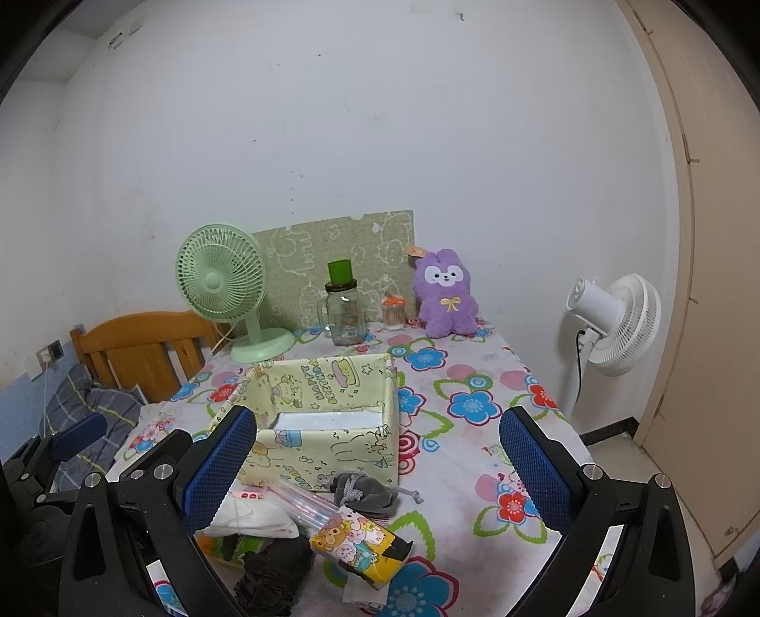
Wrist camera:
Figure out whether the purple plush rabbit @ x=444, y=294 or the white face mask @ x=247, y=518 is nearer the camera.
white face mask
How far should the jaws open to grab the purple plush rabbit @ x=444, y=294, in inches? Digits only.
4.6
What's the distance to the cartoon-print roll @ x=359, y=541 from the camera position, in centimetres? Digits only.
18.5
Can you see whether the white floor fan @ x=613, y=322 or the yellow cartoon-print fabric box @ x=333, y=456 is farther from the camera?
white floor fan
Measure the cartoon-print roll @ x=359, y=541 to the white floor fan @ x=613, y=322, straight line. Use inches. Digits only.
29.3
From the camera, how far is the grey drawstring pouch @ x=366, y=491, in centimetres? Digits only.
23.1
